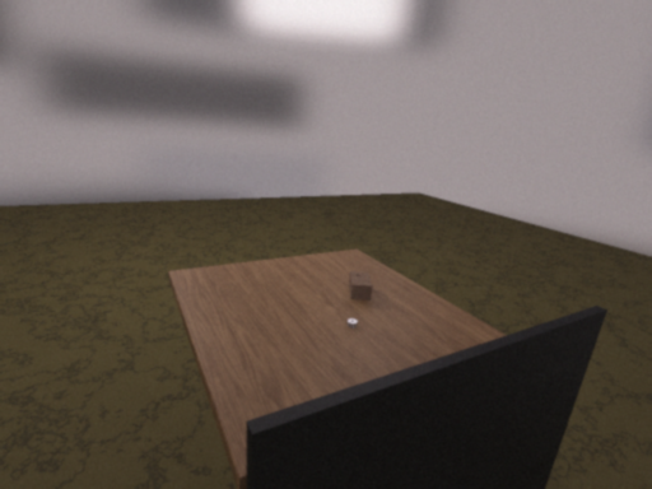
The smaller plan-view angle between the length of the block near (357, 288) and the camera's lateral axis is 90 degrees.
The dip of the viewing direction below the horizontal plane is 18 degrees.
